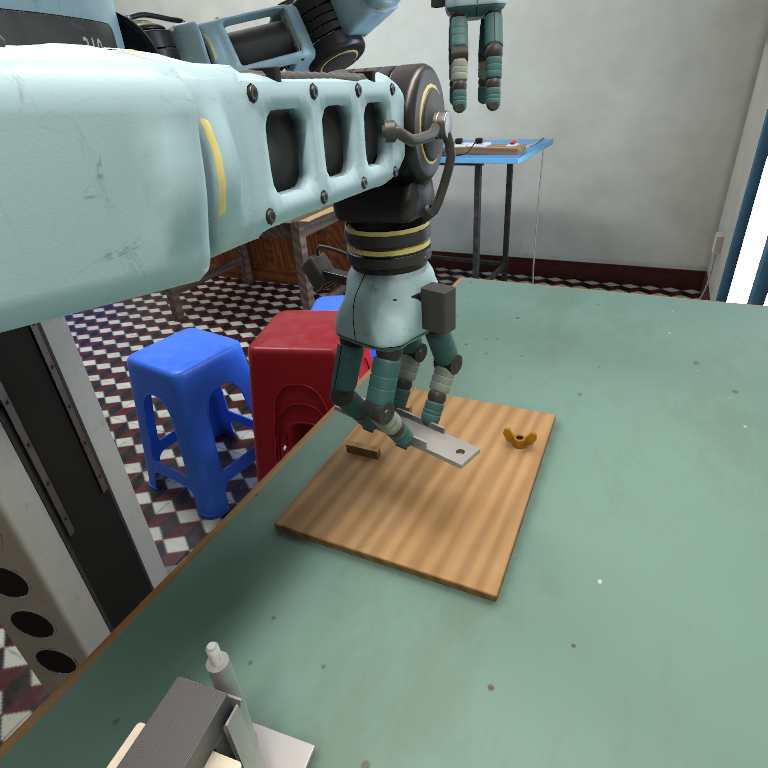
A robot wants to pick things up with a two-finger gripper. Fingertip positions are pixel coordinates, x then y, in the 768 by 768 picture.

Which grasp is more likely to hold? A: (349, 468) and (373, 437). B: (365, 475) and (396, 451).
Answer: A

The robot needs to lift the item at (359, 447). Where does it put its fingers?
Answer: [[338, 442], [392, 462]]

